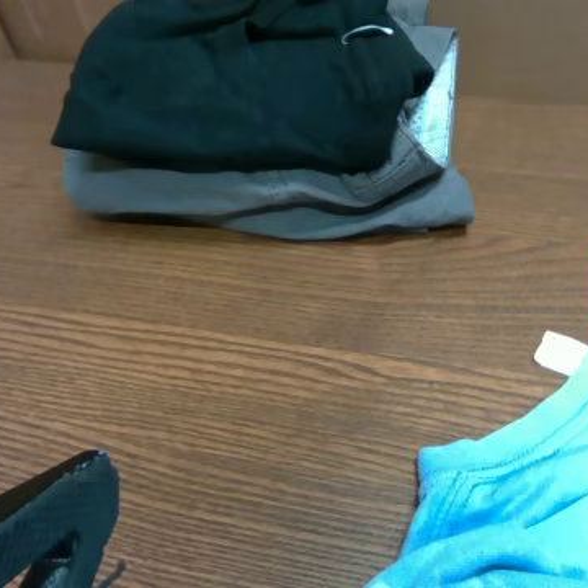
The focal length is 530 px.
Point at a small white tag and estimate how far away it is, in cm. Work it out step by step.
Position in the image: (561, 351)
Endpoints: (541, 344), (580, 363)
Apparent span = √((580 − 541)² + (363 − 344)²) = 43 px
Actual span ≈ 2.2 cm
Depth = focal length × actual span / apparent span = 530 × 2.2 / 43 = 27.1 cm
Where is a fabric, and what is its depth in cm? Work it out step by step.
Position in the image: (219, 87)
Endpoints: (71, 86), (427, 86)
Apparent span = 427 − 71 = 356 px
Actual span ≈ 21.7 cm
Depth = focal length × actual span / apparent span = 530 × 21.7 / 356 = 32.3 cm
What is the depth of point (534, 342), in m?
0.29
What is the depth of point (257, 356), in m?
0.28
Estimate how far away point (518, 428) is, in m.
0.24
